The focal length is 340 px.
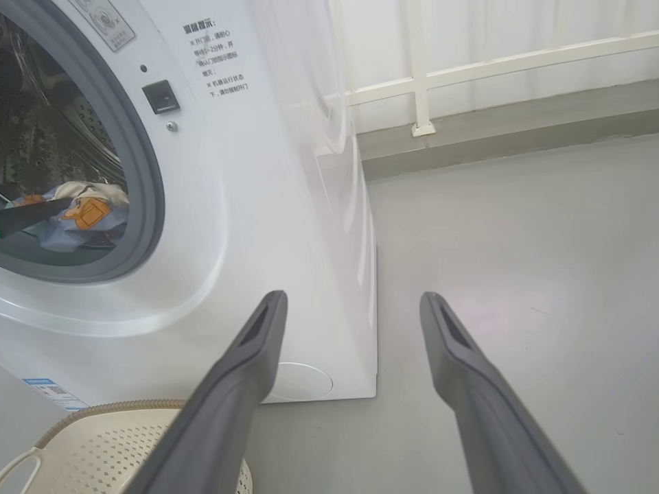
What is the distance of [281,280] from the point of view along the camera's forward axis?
360mm

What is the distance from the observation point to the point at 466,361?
0.244 feet

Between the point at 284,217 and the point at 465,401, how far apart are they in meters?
0.26

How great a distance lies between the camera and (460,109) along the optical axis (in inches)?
46.83

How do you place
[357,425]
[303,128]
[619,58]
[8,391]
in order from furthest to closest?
1. [619,58]
2. [8,391]
3. [357,425]
4. [303,128]

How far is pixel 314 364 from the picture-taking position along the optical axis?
0.45 metres

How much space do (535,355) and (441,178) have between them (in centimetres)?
65.5

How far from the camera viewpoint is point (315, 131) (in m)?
0.35

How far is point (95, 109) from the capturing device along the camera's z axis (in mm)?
290

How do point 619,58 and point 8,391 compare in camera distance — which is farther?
point 619,58

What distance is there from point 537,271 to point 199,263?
1.968ft

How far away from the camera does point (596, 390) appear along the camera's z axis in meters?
0.43

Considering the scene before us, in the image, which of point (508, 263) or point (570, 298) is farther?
point (508, 263)

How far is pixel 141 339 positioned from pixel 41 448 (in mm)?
205

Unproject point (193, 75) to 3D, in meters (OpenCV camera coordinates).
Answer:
(-0.096, -0.122, 0.251)

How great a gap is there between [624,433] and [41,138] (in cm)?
102.2

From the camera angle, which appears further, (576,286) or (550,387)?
(576,286)

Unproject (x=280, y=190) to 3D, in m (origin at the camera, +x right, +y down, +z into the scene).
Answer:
(-0.042, -0.049, 0.298)

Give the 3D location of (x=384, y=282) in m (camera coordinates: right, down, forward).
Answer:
(0.119, 0.076, 0.726)

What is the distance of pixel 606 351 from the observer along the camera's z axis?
1.524ft

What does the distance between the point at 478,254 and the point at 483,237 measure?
63 millimetres

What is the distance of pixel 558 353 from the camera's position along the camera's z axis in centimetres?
48.6

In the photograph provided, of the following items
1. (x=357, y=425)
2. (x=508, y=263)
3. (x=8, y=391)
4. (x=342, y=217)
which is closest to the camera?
(x=342, y=217)
